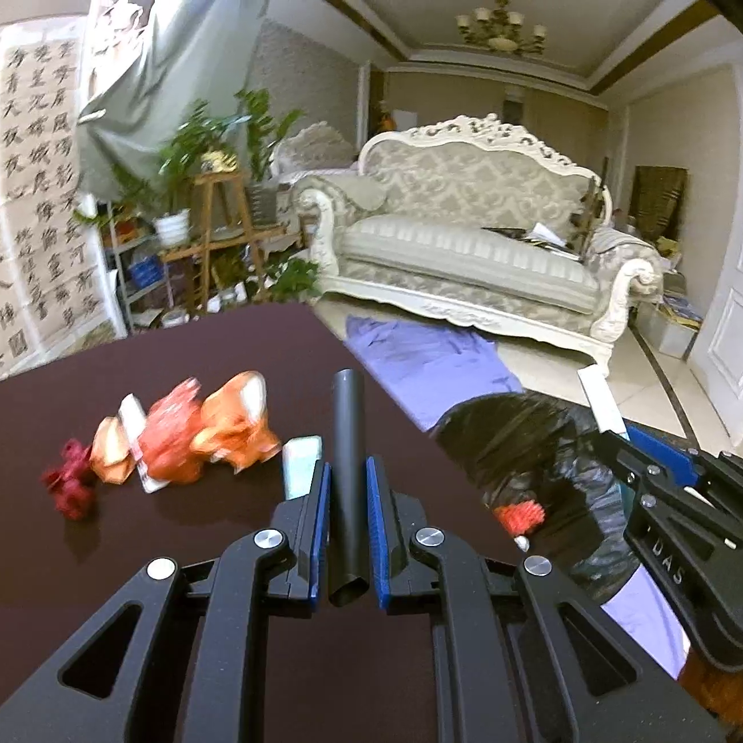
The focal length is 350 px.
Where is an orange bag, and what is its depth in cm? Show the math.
Location: (235, 426)
Opposite edges: (220, 388), (241, 471)
Apparent span = sqrt((241 - 220)^2 + (471 - 388)^2) = 86 px
True span ≈ 5.1 cm
Distance = focal length * true span / apparent span = 350 * 5.1 / 86 = 20.8 cm
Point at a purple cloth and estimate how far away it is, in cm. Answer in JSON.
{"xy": [435, 355], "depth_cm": 148.3}
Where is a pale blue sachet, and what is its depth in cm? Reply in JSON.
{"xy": [300, 466], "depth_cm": 22.1}
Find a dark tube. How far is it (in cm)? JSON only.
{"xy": [347, 458], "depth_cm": 12.1}
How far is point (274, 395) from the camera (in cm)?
28.7
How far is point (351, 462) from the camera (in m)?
0.119
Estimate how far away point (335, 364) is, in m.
0.327
